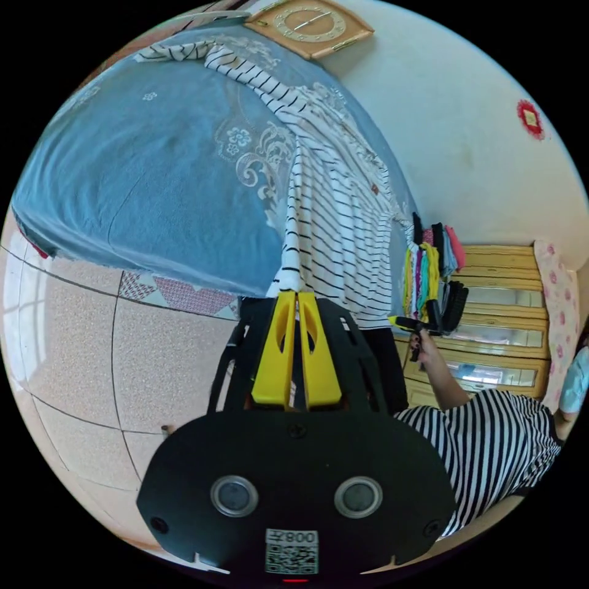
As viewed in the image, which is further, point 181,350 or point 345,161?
point 181,350

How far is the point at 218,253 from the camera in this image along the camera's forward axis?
0.844 ft

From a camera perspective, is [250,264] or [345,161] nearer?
[250,264]

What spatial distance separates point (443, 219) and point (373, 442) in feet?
8.238

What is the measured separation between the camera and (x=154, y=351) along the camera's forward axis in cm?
77.8

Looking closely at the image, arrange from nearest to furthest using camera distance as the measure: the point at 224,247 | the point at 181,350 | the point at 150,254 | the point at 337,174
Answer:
the point at 150,254
the point at 224,247
the point at 337,174
the point at 181,350

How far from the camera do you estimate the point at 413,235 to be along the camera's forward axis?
4.264 ft

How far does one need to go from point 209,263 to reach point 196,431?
0.255m

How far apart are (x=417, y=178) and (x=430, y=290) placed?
3.723ft

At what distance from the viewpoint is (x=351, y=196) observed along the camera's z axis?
1.586 ft

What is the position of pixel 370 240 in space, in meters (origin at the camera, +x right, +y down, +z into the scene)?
(0.275, -0.227, 0.589)

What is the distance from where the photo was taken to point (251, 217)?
286 mm

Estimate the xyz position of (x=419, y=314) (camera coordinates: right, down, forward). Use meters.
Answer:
(0.808, 0.085, 0.968)

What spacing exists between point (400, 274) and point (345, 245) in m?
0.696

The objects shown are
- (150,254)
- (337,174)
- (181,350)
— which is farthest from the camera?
(181,350)

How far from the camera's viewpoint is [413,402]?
1.935 m

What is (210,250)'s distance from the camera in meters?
0.247

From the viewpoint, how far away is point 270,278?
0.326 meters

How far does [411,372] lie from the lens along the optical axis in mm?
2054

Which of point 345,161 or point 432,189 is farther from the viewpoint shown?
point 432,189

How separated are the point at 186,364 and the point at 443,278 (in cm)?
265.8

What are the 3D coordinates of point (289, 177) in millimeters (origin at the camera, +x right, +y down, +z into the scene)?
(-18, -284, 335)

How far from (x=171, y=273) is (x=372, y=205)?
2.375 feet
